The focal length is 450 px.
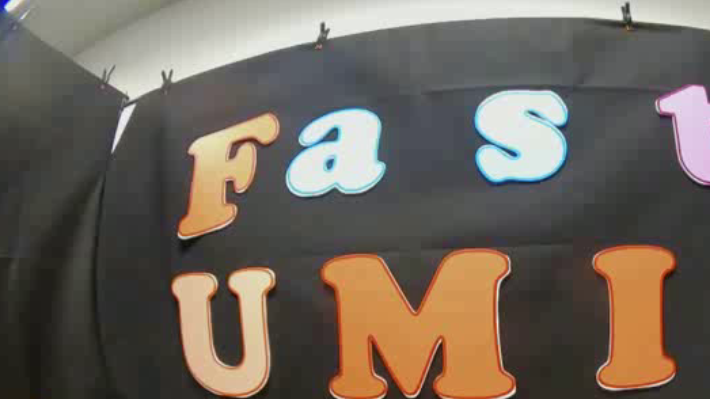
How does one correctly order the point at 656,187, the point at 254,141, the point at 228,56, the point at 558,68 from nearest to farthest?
the point at 656,187, the point at 558,68, the point at 254,141, the point at 228,56

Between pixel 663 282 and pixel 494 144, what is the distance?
16.75 inches

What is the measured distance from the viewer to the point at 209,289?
34.15 inches

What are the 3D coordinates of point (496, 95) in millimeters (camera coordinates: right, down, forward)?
(258, -241, 818)

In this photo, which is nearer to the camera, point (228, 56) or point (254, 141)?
point (254, 141)

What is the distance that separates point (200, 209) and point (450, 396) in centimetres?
68.5

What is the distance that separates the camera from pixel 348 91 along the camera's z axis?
36.82 inches

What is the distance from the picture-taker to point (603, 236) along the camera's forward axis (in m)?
0.660

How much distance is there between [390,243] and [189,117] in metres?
0.685

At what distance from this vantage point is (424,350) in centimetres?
69.0

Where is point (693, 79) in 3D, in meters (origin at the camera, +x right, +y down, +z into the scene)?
(0.680, -0.357, 0.722)

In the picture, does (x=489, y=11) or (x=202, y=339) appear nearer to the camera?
(x=202, y=339)

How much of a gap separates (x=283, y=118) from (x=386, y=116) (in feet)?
0.777

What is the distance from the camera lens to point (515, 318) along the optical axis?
0.661 metres

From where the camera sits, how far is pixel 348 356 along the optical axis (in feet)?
2.400

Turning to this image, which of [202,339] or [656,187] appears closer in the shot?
[656,187]

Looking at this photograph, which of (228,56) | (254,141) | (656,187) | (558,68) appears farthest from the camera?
(228,56)

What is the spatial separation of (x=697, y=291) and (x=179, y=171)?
3.761 feet

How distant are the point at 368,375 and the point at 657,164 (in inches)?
27.49

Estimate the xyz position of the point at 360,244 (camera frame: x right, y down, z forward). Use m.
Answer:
(0.010, 0.093, 0.795)

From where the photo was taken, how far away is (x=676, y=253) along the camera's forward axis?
1.994ft

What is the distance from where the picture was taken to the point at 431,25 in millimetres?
945

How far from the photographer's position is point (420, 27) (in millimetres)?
952
